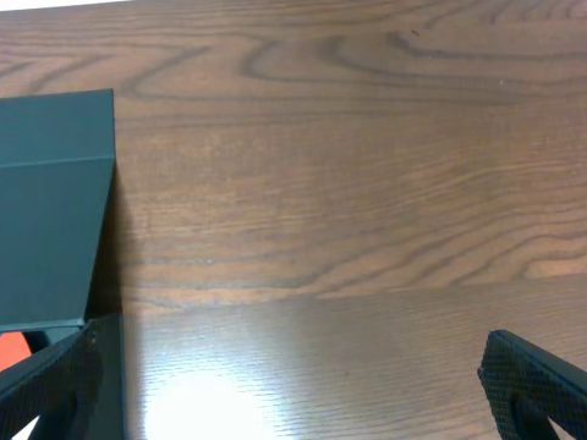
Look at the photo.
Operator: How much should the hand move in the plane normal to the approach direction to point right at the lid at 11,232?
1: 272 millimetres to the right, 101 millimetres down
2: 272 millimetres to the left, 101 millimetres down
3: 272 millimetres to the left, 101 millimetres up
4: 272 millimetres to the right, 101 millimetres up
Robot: 2: 272 millimetres to the left, 101 millimetres down
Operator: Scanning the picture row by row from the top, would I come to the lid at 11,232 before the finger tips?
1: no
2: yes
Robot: 2: yes
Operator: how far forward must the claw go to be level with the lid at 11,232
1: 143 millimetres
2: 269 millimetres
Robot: 2: 269 millimetres
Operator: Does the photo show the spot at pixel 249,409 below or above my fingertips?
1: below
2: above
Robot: 1: below
